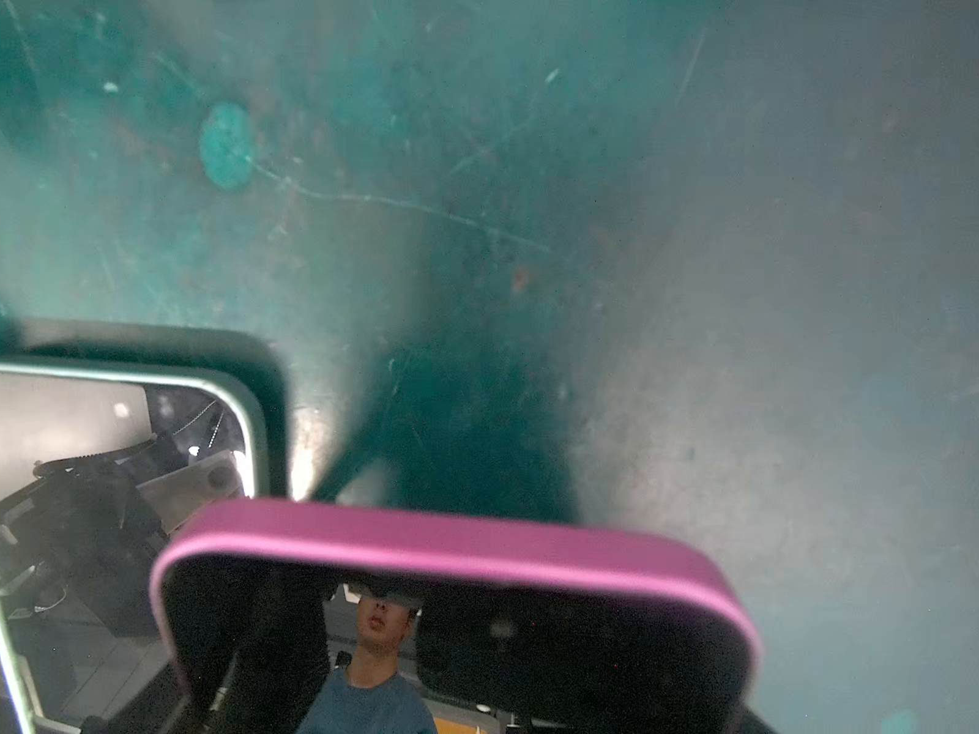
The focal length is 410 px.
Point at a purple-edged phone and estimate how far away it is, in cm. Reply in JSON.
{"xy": [617, 640], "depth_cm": 5.4}
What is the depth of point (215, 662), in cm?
6.2
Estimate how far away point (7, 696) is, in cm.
11.4
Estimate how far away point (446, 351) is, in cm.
9.1
